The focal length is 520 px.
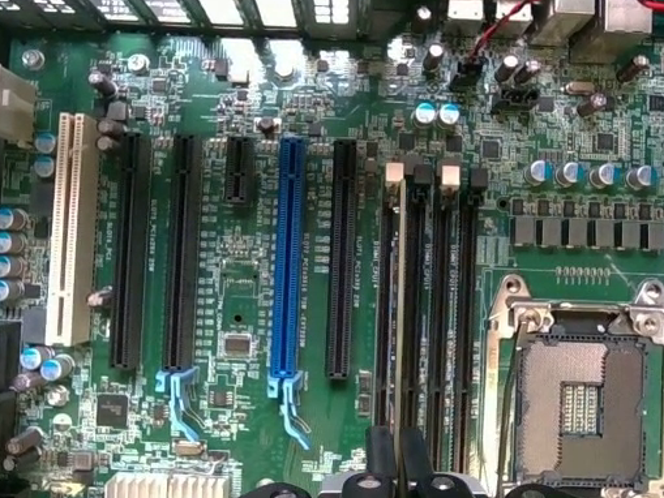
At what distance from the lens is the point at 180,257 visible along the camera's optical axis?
0.202 m

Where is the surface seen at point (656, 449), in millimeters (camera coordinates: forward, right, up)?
(195, 128, -79)

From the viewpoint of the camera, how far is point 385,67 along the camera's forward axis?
20.5 centimetres

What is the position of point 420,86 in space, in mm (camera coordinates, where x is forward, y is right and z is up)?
(204, 36, 65)

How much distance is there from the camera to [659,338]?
0.642ft

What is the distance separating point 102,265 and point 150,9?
9.9 cm

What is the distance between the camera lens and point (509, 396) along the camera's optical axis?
7.76 inches

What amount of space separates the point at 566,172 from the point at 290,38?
0.121 m

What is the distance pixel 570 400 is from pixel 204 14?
205 mm

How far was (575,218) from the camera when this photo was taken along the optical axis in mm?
196

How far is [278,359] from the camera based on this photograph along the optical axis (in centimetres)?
19.4

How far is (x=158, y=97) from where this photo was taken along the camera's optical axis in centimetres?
20.7

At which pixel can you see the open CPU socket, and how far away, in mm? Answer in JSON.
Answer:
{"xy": [583, 396], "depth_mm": 197}

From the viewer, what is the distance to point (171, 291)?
201 millimetres

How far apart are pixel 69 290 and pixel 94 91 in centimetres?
8.0
